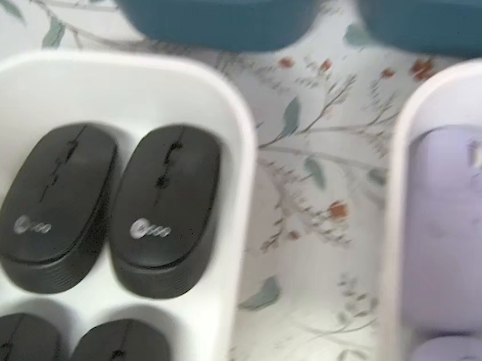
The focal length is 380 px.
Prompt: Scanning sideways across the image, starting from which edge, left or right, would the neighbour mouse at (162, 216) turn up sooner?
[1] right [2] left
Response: [2] left

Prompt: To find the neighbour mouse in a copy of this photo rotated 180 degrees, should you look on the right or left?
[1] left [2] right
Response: [2] right

